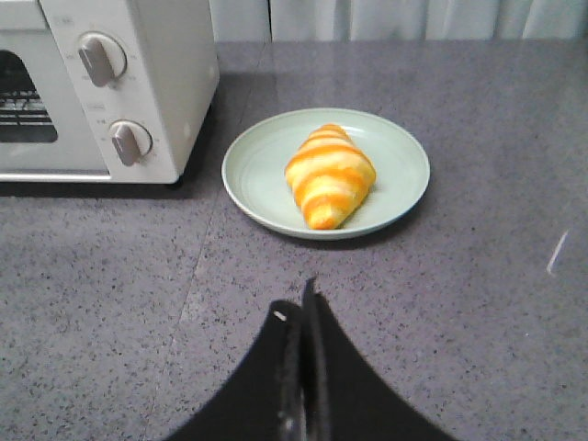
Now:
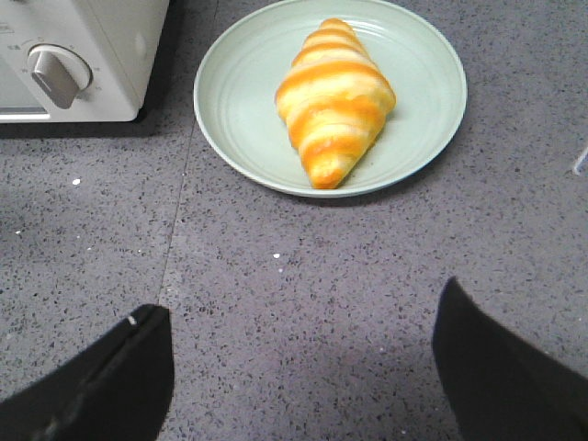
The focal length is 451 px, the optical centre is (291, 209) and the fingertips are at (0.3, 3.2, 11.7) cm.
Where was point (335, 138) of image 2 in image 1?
[329, 195]
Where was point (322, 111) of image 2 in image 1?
[319, 177]
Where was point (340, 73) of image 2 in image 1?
[334, 152]
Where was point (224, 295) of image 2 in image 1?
[236, 310]
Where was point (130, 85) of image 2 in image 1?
[177, 156]
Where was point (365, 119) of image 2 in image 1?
[352, 184]
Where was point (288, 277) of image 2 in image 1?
[289, 298]
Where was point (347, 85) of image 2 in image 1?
[339, 160]
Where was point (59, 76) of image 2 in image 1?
[130, 141]
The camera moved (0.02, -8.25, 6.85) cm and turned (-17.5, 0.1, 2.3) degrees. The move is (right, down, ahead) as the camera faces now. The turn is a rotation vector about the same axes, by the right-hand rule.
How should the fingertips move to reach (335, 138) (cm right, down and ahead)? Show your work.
In image 1: (329, 195)
Lens distortion: small
Without the rotation = (329, 195) rotated by (17.5, -0.1, -2.3) degrees = (327, 50)
Parallax in y = 50 - 138 = -88 px
Pixels from centre = 50 - 209 = -159 px
Depth = (focal length * move down - pixels from centre * move ahead) / parallax = (451 * (-8.25) - (-159) * 6.85) / (-88) = (-3720.75 - (-1089.15)) / (-88) = -2631.6 / (-88) = 29.9 cm
Right of the camera = (x - centre x) * depth / focal length = (335 - 291) * 29.9 / 451 = 2.9 cm
Down from the camera = (y - centre y) * depth / focal length = (138 - 209) * 29.9 / 451 = -4.7 cm
From the fingertips = (right, down, depth) - fingertips = (2.9, -4.7, 29.9) - (0.3, 3.2, 11.7) = (2.6, -7.9, 18.2) cm
Between the fingers? no
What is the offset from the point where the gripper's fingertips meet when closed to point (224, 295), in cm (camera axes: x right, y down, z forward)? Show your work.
In image 1: (236, 310)
Lens distortion: small
Without the rotation = (236, 310) rotated by (17.5, -0.1, -2.3) degrees = (238, 173)
Parallax in y = 173 - 295 = -122 px
Pixels from centre = 173 - 209 = -36 px
Depth = (focal length * move down - pixels from centre * move ahead) / parallax = (451 * (-8.25) - (-36) * 6.85) / (-122) = (-3720.75 - (-246.6)) / (-122) = -3474.15 / (-122) = 28.5 cm
Right of the camera = (x - centre x) * depth / focal length = (224 - 291) * 28.5 / 451 = -4.2 cm
Down from the camera = (y - centre y) * depth / focal length = (295 - 209) * 28.5 / 451 = 5.4 cm
From the fingertips = (right, down, depth) - fingertips = (-4.2, 5.4, 28.5) - (0.3, 3.2, 11.7) = (-4.5, 2.2, 16.8) cm
Between the fingers? no
